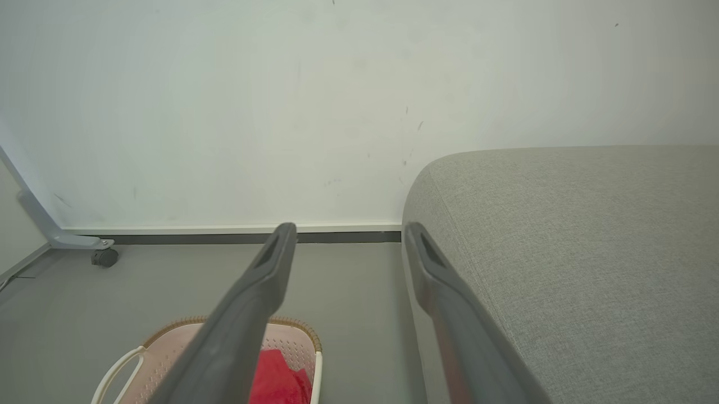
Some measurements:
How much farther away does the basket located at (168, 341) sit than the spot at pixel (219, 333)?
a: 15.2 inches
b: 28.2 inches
a
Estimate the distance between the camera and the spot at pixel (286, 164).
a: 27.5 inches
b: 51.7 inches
a
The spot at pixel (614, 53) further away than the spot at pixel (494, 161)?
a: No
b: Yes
b
